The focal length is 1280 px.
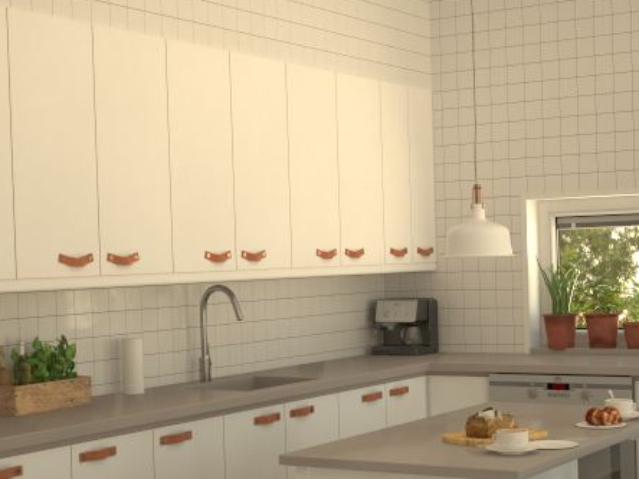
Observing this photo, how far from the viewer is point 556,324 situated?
6.38 metres

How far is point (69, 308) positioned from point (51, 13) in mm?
1157

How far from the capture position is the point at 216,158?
5270 millimetres

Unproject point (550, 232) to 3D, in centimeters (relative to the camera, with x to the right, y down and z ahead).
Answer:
(120, -4, 660)

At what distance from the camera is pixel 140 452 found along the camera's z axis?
449cm

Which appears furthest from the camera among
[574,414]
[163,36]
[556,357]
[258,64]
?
[556,357]

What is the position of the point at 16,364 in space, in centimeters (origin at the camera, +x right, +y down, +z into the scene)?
(-107, 45, 457)

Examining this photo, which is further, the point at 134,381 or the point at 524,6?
the point at 524,6

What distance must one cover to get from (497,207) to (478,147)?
335 mm

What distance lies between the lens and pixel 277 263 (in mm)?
5594

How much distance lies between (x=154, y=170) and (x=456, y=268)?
2.28 meters

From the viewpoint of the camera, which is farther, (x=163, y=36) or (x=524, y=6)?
(x=524, y=6)

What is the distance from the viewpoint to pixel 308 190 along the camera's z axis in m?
5.82

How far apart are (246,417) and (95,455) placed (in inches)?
33.6

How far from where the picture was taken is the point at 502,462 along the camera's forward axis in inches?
139

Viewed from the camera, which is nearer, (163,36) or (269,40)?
(163,36)

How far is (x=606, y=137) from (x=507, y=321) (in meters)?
1.08

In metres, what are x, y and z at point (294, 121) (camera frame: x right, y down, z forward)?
(-0.11, -0.53, 5.74)

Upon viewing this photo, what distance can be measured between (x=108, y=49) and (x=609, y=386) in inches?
104

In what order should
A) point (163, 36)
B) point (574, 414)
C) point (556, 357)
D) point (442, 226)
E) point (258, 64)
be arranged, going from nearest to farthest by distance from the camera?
point (574, 414) → point (163, 36) → point (258, 64) → point (556, 357) → point (442, 226)

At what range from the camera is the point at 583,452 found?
3769 mm

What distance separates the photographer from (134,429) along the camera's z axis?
449cm

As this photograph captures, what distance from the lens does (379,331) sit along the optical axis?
692 centimetres
